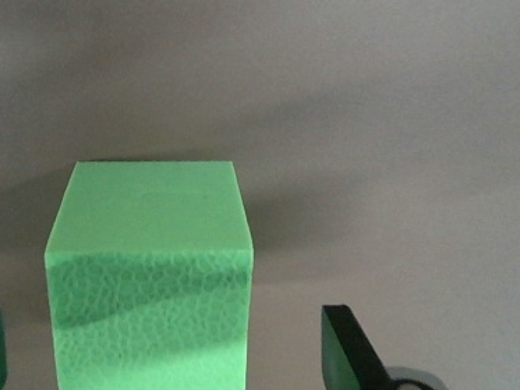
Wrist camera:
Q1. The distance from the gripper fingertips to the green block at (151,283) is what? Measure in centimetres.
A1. 1.2 centimetres.

